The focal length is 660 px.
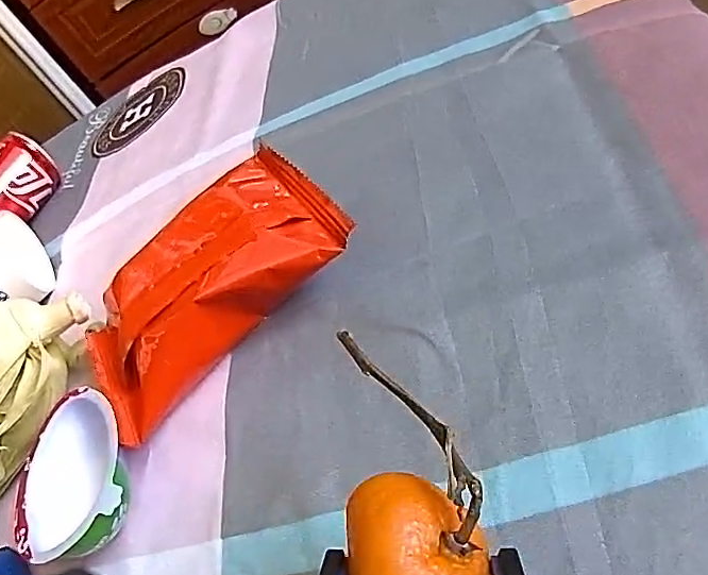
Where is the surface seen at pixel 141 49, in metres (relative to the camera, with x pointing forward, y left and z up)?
(1.199, 0.423, 0.484)

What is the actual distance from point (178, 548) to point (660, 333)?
0.504 ft

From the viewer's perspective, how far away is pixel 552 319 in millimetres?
173

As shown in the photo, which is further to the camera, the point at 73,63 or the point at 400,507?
the point at 73,63

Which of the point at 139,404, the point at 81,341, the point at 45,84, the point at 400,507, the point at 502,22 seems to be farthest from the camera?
the point at 45,84

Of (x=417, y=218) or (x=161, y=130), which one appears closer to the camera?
(x=417, y=218)

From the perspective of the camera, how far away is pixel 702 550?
0.386 feet

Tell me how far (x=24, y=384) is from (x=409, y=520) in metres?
0.182

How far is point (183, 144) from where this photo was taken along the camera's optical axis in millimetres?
353

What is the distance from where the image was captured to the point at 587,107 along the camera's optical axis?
22.1 cm

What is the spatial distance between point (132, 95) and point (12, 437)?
0.307 m

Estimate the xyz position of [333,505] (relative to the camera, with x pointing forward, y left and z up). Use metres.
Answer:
(0.169, 0.006, -0.058)

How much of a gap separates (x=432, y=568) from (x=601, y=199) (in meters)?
0.134

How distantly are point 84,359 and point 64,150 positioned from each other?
26.0 centimetres

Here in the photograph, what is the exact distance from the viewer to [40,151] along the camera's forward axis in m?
0.392

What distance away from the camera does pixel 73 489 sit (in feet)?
0.676

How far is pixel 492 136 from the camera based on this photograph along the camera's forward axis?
233mm

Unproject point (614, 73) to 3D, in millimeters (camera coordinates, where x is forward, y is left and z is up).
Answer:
(227, -96, 85)

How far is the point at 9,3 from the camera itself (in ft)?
3.511

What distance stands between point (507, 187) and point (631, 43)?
9.2cm

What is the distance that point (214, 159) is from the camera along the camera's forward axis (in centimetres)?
32.0

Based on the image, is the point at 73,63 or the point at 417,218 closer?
the point at 417,218

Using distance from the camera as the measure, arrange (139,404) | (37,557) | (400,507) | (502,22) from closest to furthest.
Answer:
(400,507) < (37,557) < (139,404) < (502,22)
